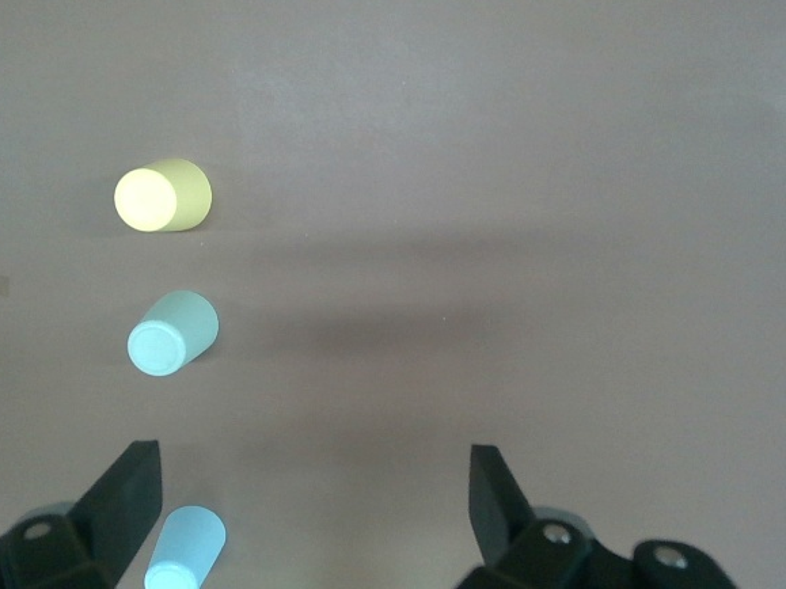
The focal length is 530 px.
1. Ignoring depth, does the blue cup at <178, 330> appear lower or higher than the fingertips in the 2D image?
Higher
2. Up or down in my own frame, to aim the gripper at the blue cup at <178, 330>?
down
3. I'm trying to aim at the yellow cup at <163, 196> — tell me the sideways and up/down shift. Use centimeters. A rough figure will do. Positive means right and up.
-16, 9
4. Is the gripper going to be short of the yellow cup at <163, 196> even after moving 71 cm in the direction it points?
No
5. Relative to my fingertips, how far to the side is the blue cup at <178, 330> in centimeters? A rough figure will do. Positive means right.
-15
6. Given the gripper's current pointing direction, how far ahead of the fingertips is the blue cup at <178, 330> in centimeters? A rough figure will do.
34
